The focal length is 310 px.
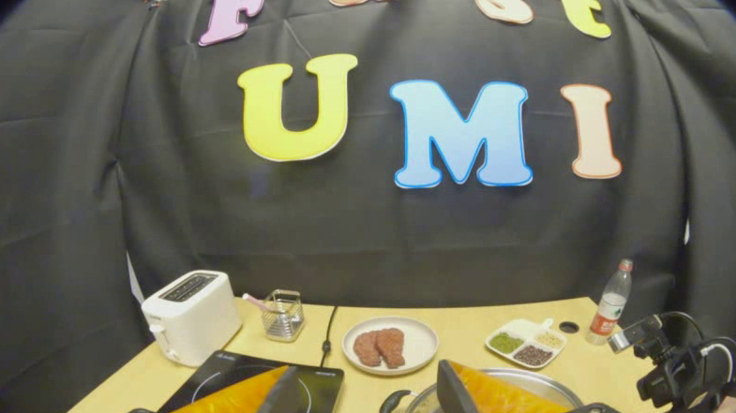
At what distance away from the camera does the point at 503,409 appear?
8.4 centimetres

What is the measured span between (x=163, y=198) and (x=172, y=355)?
2.047ft

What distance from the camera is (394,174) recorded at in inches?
30.65

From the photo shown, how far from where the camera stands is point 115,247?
76.2 cm

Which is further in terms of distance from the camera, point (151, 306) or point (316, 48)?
point (316, 48)

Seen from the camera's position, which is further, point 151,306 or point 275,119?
point 275,119

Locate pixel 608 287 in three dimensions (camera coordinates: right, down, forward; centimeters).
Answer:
(56.7, 20.7, 51.3)

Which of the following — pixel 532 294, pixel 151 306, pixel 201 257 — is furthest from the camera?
pixel 201 257

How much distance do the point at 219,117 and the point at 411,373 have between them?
36.42 inches

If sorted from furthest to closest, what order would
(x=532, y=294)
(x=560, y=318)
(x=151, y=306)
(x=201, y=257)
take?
(x=201, y=257), (x=532, y=294), (x=560, y=318), (x=151, y=306)

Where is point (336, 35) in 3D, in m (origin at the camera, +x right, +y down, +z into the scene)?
(-0.090, -0.558, 0.722)

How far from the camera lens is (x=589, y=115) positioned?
680mm

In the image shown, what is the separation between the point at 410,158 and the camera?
0.766 meters

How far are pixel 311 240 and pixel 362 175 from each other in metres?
0.253

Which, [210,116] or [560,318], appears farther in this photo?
[210,116]

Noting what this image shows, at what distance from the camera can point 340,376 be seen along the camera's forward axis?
459 mm

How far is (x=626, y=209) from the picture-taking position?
71.0cm

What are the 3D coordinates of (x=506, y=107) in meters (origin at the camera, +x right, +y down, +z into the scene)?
(0.373, -0.311, 0.711)

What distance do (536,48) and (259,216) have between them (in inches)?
39.70

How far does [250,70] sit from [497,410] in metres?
0.960

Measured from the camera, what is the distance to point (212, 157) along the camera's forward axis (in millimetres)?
822

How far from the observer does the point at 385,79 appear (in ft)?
2.408

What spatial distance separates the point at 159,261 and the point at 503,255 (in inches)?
46.56
